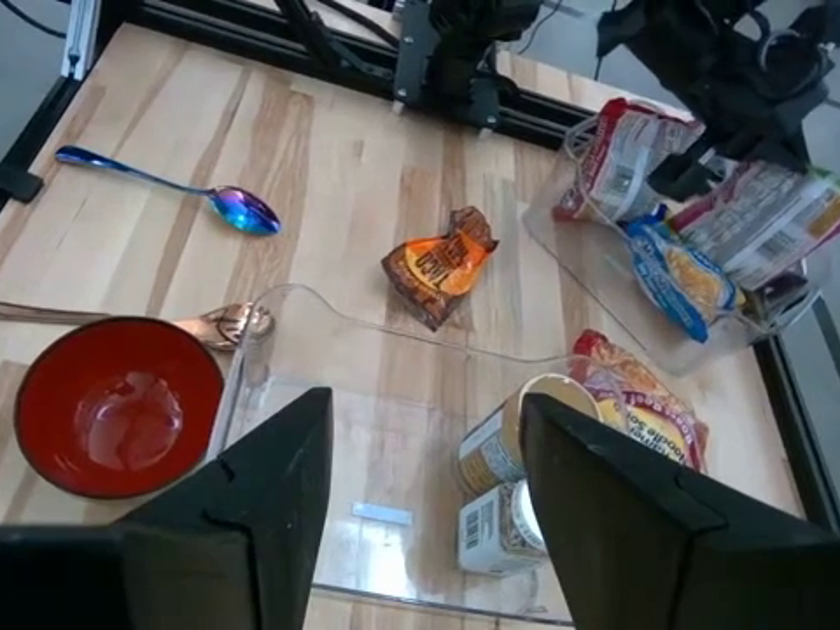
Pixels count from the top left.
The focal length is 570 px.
Pretend the robot grabs the packet at column 433, row 268 and brings it to the spoon at column 242, row 209. Does the gripper carry it left or right in the frame?
Answer:
left
Advancing 8 inches: do the gripper fingertips stop short of the packet at column 433, row 268?
Answer:
yes
